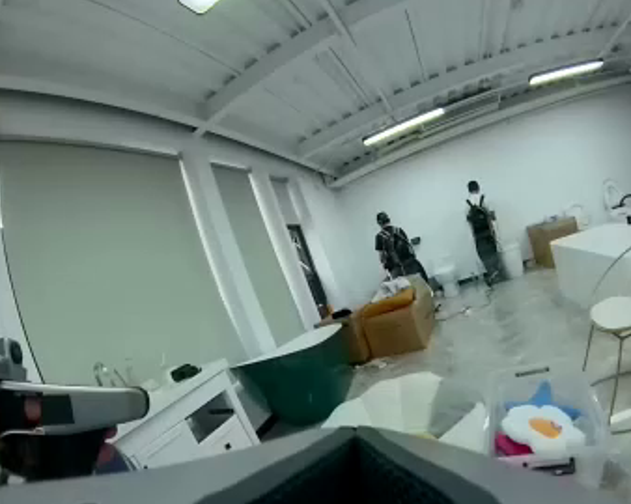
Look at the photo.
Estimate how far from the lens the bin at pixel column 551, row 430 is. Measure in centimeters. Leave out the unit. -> 69
